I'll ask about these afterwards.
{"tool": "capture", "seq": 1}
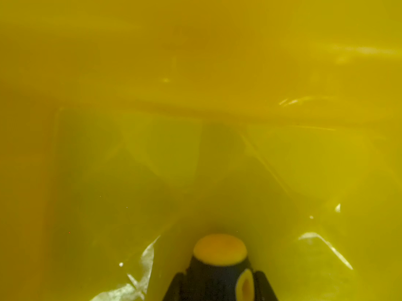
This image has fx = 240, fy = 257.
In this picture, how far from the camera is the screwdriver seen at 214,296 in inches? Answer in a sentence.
It's 2.9 inches away.
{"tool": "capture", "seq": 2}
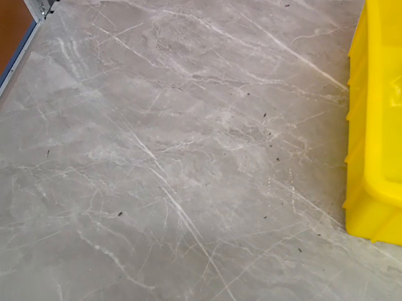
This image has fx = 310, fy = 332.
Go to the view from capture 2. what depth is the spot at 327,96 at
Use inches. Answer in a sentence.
It's roughly 12.7 inches from the lens.
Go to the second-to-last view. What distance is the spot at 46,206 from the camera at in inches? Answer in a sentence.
I'd say 3.9 inches.
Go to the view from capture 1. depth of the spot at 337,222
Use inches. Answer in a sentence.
It's about 3.5 inches away.
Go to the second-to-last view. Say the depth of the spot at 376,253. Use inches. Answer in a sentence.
It's 3.4 inches away.
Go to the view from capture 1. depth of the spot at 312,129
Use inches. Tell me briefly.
Depth: 3.4 inches.
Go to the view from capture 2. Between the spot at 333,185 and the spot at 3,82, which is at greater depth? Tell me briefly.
Probably the spot at 3,82.
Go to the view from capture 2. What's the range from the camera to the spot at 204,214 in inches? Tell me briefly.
10.2 inches.
